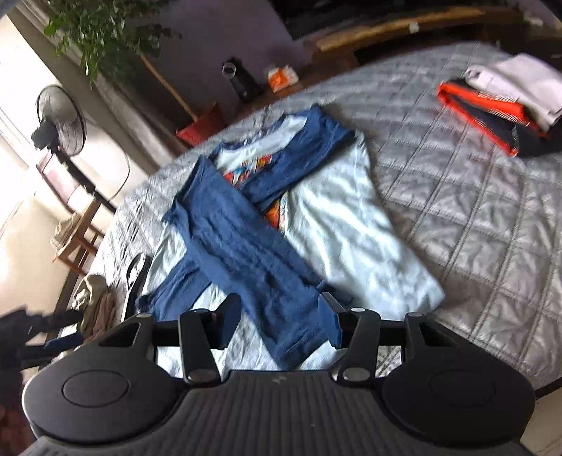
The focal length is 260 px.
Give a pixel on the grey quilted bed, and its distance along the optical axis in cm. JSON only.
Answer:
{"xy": [456, 197], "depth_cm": 20.7}

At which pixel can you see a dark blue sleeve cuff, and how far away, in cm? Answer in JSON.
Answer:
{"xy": [294, 332], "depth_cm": 20.5}

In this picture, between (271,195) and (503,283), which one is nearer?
(503,283)

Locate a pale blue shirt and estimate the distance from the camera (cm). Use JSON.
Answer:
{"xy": [344, 216], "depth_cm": 25.7}

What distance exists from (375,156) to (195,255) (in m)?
0.26

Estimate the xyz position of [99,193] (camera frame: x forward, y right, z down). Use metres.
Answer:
(1.105, -0.937, -0.249)

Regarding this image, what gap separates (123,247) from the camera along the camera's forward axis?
22.14 inches

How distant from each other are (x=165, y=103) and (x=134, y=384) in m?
1.56

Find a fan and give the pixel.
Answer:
(61,120)

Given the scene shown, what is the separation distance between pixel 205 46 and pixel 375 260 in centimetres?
142.7

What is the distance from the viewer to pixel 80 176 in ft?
3.23

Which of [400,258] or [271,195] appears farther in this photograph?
[271,195]

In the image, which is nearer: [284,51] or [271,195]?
[271,195]

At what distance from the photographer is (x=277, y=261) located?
0.26 m

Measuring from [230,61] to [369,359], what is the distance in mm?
1333

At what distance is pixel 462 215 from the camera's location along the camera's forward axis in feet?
0.64

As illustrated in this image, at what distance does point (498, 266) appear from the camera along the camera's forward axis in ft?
0.50

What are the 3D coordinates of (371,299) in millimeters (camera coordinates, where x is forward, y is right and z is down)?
(192, 68, 44)

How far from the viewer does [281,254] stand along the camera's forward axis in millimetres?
266

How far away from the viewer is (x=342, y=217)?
25.7 cm

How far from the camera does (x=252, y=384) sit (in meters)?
0.05
